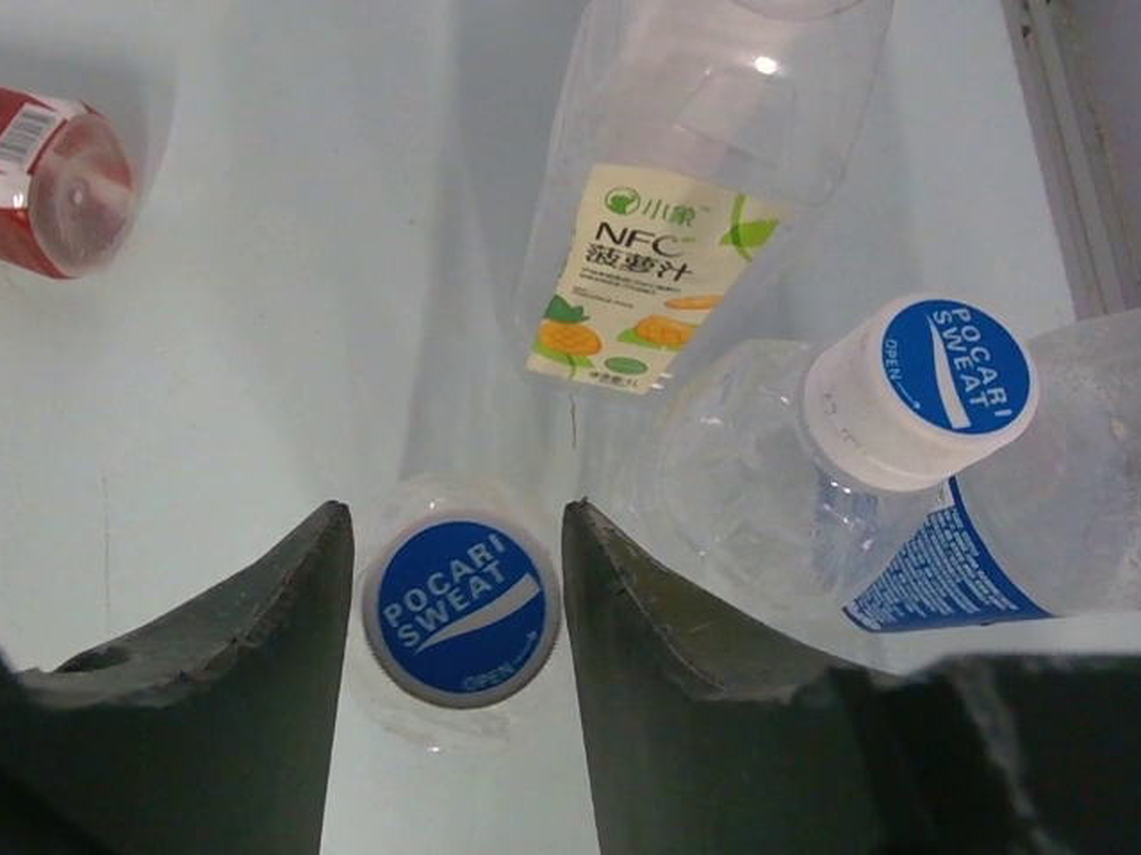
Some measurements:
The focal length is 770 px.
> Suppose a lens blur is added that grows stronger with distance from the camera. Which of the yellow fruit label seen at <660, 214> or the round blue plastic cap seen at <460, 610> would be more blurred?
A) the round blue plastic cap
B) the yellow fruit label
B
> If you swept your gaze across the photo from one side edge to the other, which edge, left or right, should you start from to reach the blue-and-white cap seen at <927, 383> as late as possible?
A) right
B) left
B
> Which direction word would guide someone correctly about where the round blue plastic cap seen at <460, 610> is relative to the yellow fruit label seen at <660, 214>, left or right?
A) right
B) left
B
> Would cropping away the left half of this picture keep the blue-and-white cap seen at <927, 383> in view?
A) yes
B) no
A
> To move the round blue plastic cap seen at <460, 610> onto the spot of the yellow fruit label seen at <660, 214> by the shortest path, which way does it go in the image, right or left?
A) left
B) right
B
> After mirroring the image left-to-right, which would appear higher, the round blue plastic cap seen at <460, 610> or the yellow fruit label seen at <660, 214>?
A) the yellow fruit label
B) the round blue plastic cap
A
